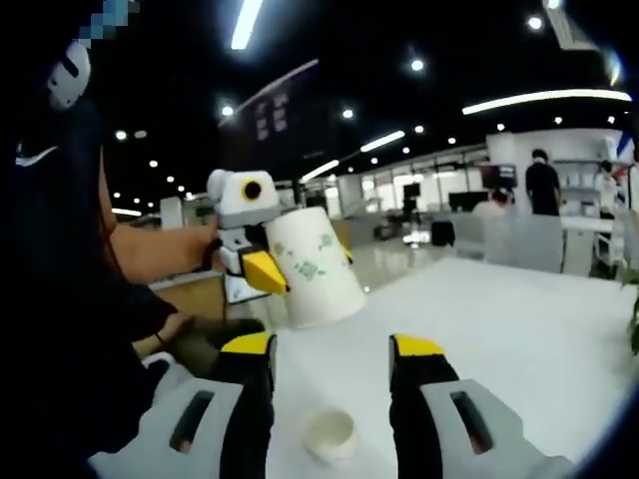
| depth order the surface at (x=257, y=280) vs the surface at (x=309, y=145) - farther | surface at (x=309, y=145) |
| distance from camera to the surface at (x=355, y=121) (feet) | 12 |
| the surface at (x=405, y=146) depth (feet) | 17 |
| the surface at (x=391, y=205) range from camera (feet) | 19 |
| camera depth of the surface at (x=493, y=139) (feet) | 11 |
